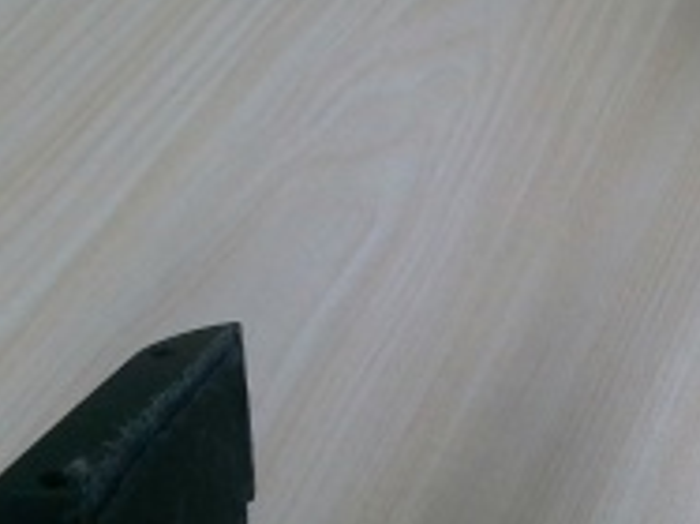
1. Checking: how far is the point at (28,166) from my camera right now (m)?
0.233m
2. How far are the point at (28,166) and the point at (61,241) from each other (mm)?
25mm
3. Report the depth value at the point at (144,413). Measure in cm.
7.6cm
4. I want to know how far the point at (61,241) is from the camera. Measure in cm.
22.2cm
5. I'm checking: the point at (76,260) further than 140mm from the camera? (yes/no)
yes
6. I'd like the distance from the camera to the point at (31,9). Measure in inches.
10.2in
